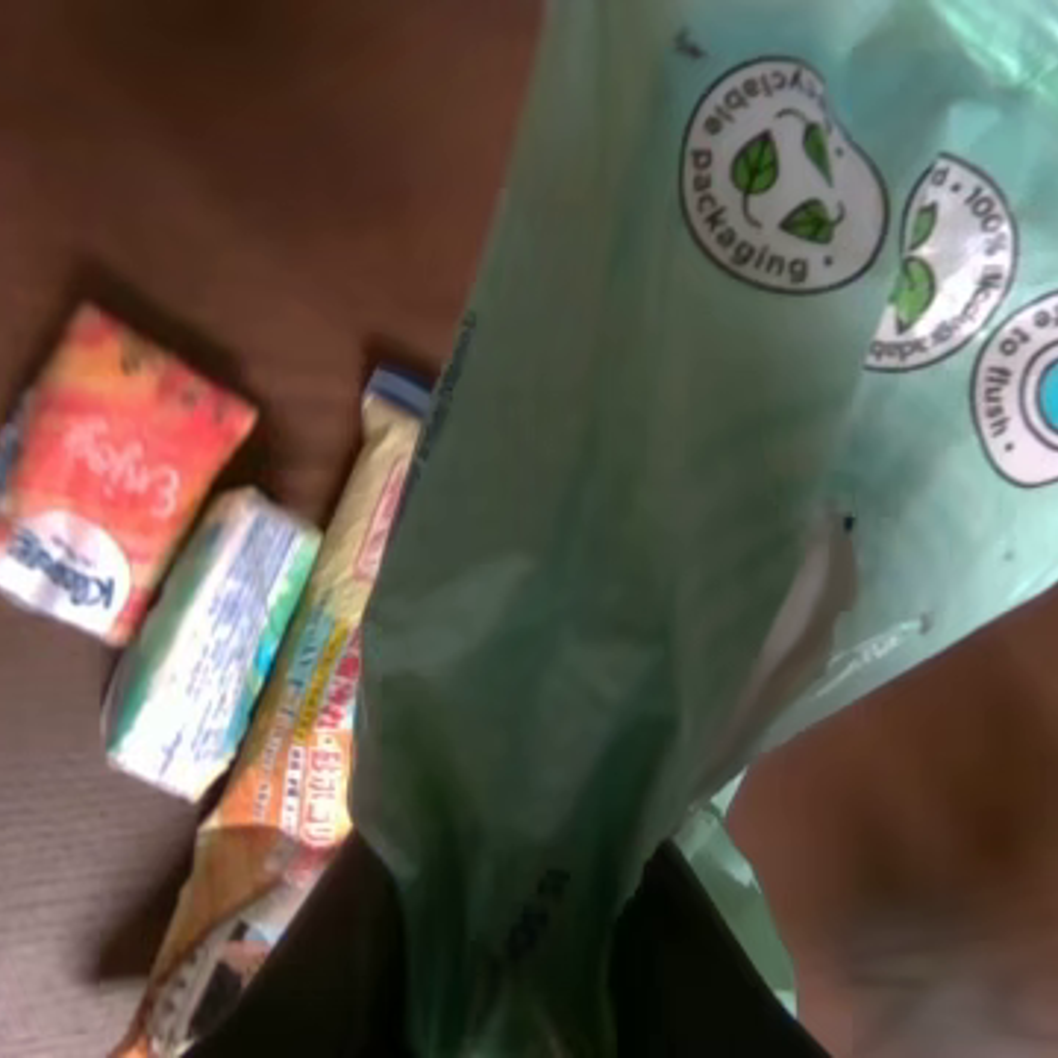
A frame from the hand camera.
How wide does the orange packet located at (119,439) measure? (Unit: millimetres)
50 mm

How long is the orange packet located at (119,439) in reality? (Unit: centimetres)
7.4 cm

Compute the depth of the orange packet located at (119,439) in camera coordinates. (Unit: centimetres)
24.4 cm

